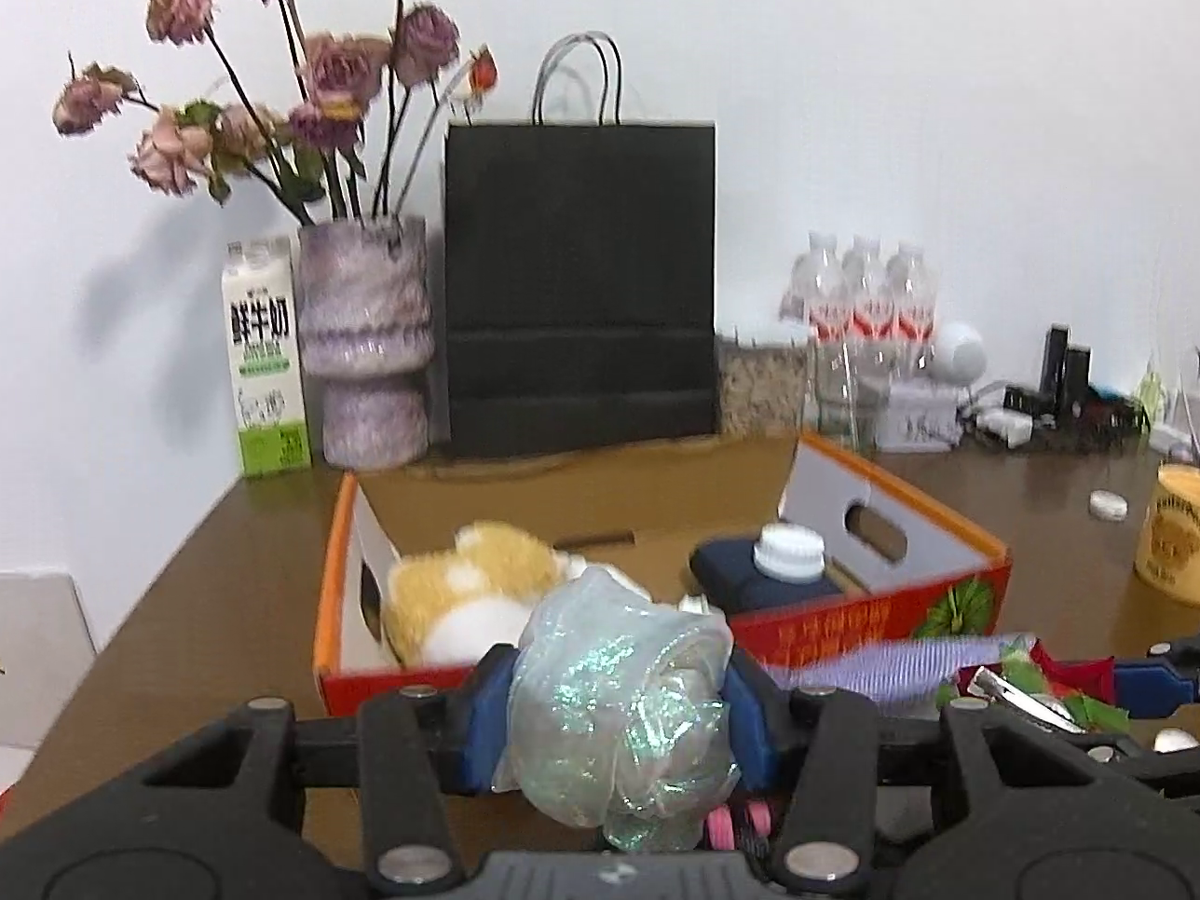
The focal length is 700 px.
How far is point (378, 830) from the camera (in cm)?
6.3
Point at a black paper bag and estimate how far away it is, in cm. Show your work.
Location: (580, 285)
Edge pixels: (443, 291), (713, 286)
Span in pixels = √((713 - 443)² + (291 - 286)²) = 270 px
True span ≈ 25.1 cm
Depth = focal length · true span / span in pixels = 700 · 25.1 / 270 = 65.1 cm
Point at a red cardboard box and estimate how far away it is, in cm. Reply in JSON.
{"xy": [867, 626], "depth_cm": 29.2}
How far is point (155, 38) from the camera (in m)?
0.395
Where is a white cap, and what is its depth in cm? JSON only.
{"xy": [1108, 505], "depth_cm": 54.6}
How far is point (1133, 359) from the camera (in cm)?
89.3
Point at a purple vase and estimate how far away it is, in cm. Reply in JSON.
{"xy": [366, 341], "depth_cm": 59.3}
